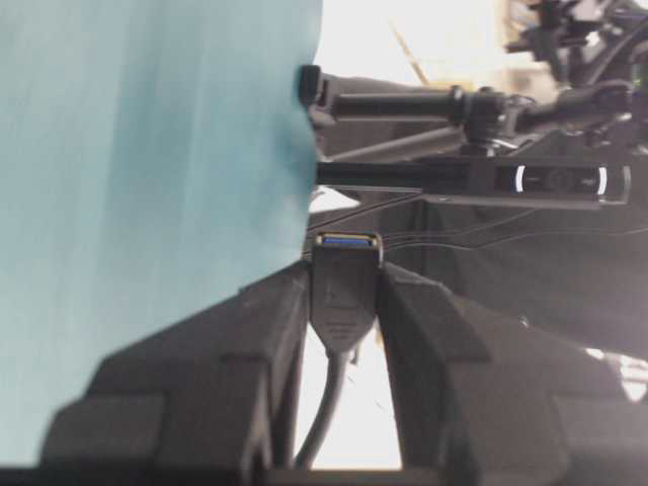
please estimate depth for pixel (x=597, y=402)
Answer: 7.4 centimetres
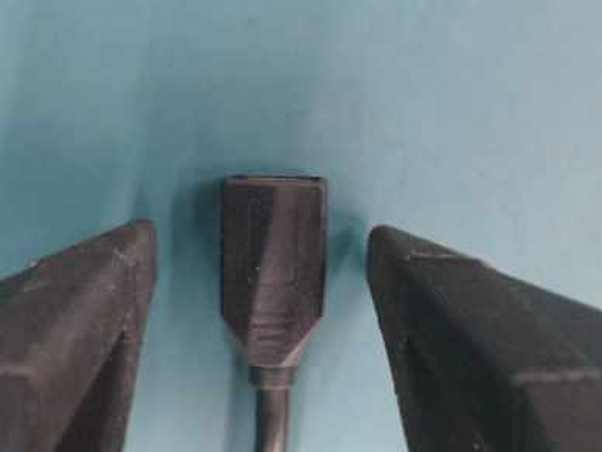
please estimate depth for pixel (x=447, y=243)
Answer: 16.4 centimetres
